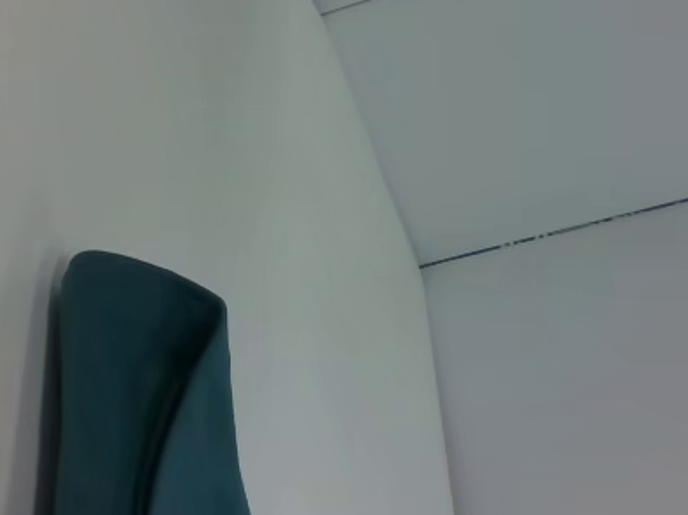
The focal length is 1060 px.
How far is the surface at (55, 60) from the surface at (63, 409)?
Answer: The distance is about 13.9cm.
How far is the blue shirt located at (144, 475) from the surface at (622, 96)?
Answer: The distance is about 88.7cm.
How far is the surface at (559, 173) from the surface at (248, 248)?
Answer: The distance is about 67.4cm.
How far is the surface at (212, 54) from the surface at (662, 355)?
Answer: The distance is about 68.2cm.
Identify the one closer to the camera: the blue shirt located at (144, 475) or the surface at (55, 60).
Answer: Going with the blue shirt located at (144, 475).
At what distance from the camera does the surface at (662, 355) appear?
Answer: Looks like 110.8cm.
